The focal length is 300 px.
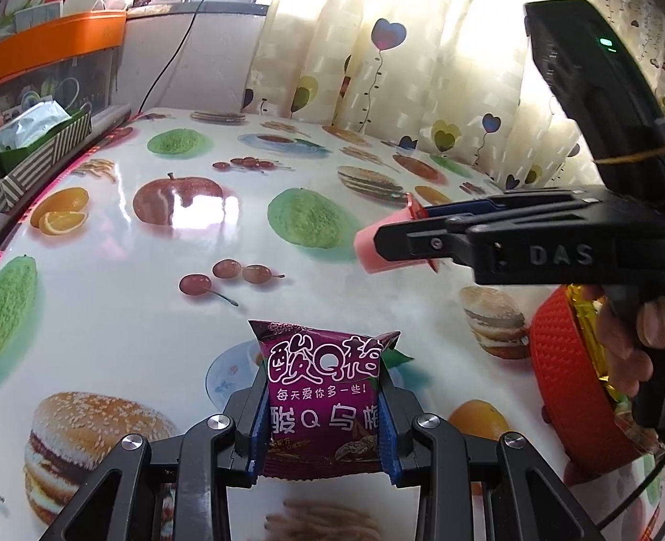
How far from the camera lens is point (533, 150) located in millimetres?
594

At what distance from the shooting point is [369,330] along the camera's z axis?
0.610ft

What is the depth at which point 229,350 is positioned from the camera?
147mm

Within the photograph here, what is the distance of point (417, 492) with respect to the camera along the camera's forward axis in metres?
0.116

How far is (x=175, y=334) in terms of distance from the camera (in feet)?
0.468

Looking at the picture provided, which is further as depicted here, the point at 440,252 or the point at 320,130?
the point at 320,130

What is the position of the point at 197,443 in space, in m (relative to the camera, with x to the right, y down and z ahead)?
(-0.036, 0.045, 0.062)

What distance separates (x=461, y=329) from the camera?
213 mm

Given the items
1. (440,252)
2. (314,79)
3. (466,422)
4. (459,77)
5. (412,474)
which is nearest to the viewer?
(412,474)

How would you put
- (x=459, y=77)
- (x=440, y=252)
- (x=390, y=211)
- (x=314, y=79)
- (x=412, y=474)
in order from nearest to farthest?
(x=412, y=474), (x=440, y=252), (x=390, y=211), (x=314, y=79), (x=459, y=77)

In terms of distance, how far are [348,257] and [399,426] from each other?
0.167m

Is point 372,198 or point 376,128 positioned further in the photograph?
point 376,128

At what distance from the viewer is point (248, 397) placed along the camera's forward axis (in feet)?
0.280

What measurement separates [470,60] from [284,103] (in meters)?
0.406

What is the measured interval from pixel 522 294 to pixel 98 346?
0.381 metres

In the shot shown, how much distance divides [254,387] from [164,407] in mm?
64

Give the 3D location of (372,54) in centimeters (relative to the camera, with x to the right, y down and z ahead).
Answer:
(7.5, -38.3, 41.7)

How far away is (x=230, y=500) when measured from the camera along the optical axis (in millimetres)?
93

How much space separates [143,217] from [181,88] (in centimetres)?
44.7

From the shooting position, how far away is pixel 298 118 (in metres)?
0.480

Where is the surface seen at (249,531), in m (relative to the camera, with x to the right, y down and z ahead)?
(-0.034, 0.111, 0.085)

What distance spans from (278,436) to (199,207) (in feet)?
0.658

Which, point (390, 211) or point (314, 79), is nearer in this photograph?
point (390, 211)
